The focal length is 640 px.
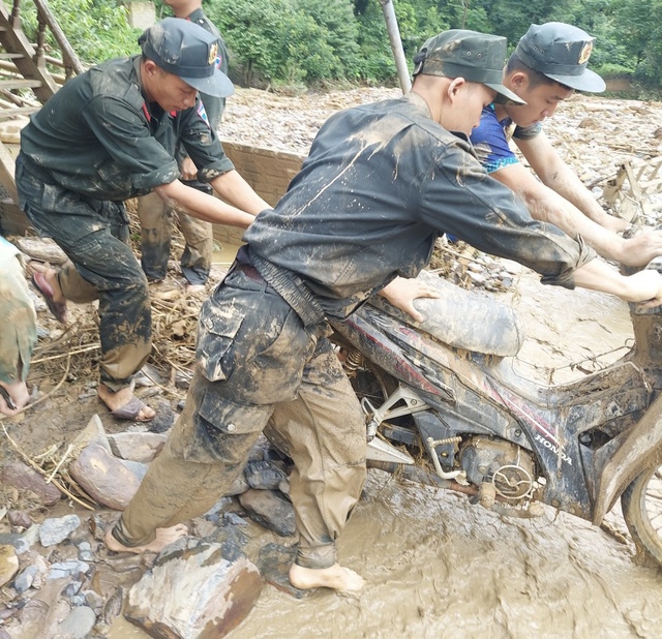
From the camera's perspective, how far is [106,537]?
2.64 metres

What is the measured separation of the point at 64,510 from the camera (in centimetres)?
283

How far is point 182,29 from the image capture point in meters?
2.67

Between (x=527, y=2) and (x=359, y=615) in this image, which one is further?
(x=527, y=2)

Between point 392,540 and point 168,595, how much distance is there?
1043 mm

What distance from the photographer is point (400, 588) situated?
2676 mm

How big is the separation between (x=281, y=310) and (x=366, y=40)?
71.7ft

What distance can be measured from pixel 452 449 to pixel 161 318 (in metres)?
2.23

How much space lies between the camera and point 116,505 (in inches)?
111

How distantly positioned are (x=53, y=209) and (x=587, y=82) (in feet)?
8.16

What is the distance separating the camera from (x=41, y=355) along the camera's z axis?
12.1 feet

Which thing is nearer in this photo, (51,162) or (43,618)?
(43,618)

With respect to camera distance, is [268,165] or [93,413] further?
[268,165]

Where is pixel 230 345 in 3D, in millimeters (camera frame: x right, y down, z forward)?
(-329, 86, 2072)

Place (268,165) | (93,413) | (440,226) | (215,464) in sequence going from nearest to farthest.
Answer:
(440,226)
(215,464)
(93,413)
(268,165)

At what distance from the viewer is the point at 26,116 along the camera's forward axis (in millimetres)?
5602

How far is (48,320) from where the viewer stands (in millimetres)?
4074

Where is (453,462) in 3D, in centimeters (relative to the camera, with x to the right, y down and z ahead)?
(51, 59, 263)

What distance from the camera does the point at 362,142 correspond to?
1.94 m

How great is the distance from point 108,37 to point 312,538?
507 inches

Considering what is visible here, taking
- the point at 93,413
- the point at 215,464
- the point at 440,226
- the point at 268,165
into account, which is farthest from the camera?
the point at 268,165

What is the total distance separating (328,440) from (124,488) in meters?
1.06

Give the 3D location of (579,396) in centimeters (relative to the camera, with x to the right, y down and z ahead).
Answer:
(105, 32, 267)
